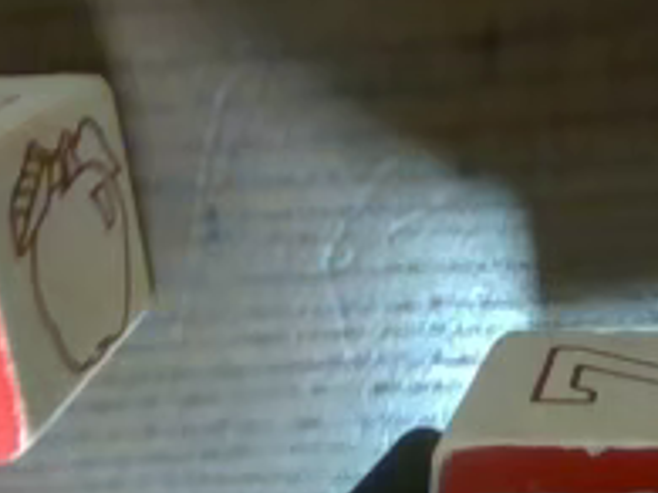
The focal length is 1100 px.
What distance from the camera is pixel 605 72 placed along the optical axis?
0.116 metres

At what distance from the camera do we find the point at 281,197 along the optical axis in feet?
0.425

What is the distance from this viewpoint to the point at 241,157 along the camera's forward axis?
0.423 feet

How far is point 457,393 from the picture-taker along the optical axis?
0.135m

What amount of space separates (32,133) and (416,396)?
2.08 inches

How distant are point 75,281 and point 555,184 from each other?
0.050m

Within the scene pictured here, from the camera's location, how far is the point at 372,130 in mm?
124

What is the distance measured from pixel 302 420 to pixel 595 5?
6.1 cm

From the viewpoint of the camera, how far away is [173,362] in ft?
0.462

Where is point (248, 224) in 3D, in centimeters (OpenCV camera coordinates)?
(-0.8, -0.3, 13.2)

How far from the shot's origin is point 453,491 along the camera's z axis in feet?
0.264

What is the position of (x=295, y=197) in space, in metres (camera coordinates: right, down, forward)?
(-0.003, -0.006, 0.129)

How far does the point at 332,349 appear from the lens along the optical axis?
13.6cm

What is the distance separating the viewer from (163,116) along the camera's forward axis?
0.423ft

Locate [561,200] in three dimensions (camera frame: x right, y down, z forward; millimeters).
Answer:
(26, -5, 123)
